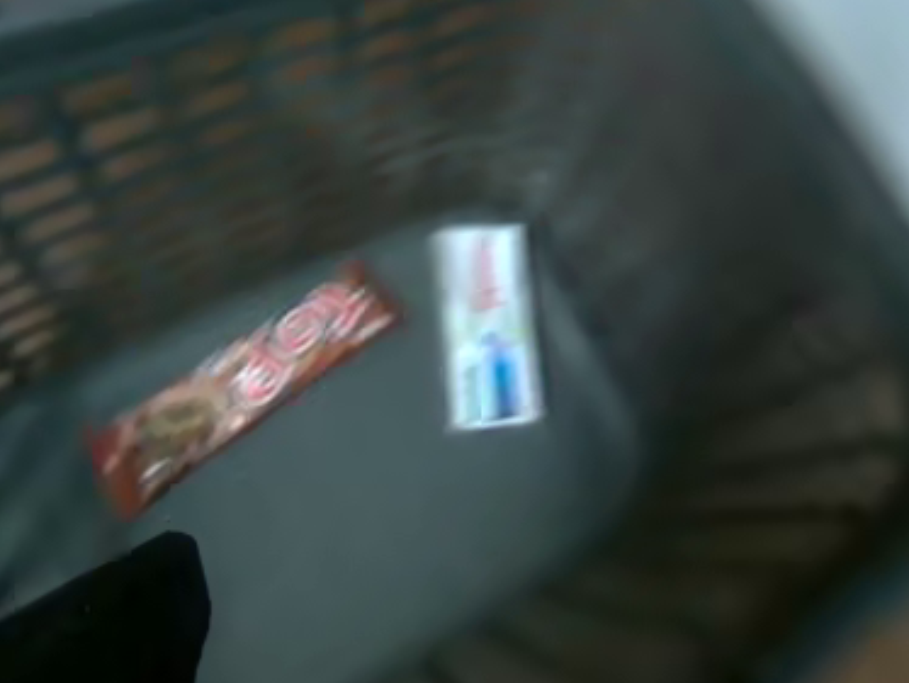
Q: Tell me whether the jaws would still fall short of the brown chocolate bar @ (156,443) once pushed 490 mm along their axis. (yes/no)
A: No
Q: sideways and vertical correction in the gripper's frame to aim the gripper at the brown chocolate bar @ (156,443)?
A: 215 mm left, then 178 mm down
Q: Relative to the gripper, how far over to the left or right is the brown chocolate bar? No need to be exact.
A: 215 mm left
